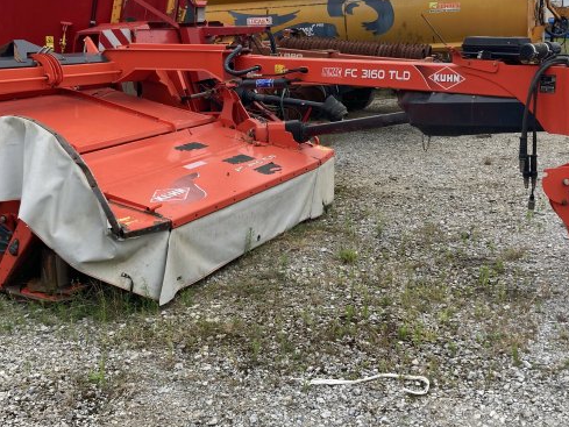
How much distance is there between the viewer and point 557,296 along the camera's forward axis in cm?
393

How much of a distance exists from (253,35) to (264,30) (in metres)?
1.07

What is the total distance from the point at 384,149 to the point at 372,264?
416cm

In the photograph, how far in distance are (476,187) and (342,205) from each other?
138 centimetres

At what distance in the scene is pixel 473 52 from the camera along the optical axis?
386cm

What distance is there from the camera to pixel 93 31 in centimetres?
575

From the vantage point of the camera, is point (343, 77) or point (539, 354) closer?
point (539, 354)

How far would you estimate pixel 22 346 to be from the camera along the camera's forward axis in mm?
3497

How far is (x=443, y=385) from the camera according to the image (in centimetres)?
310

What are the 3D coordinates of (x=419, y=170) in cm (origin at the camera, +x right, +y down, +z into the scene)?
(139, -45, 717)

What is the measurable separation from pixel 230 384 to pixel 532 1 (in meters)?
7.65

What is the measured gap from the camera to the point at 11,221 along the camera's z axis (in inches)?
155

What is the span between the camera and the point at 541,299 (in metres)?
3.89

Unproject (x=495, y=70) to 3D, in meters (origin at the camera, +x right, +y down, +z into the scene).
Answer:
(1.15, -0.78, 3.76)

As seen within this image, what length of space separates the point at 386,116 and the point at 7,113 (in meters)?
2.57

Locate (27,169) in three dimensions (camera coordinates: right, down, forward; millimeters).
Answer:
(-1347, -232, 3614)

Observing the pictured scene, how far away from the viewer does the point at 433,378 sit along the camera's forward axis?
315 cm

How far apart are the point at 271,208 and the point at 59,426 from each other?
215cm

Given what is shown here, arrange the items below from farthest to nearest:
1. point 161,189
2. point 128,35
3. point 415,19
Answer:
1. point 415,19
2. point 128,35
3. point 161,189

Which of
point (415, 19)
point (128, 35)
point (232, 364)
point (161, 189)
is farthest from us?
point (415, 19)

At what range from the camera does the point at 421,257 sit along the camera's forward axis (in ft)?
15.0

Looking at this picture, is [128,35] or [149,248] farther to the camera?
[128,35]

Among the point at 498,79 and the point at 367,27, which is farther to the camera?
the point at 367,27
